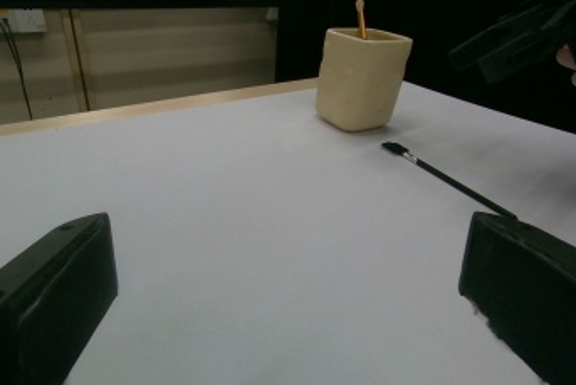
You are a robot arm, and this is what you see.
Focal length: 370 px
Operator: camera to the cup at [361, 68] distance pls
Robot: 41.4cm.
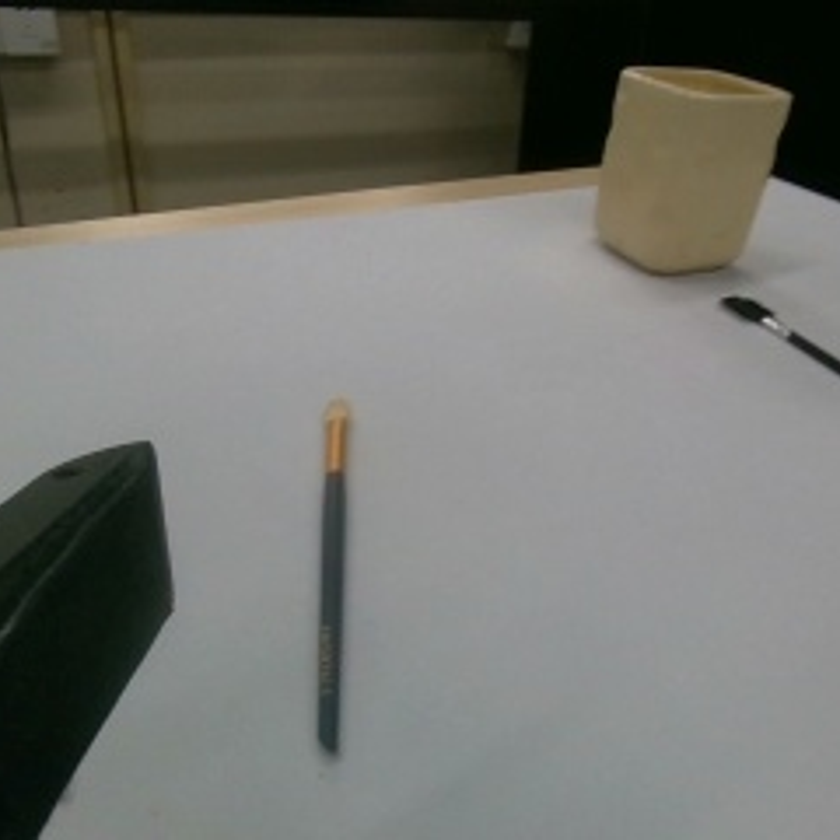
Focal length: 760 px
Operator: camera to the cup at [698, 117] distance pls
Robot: 42.7cm.
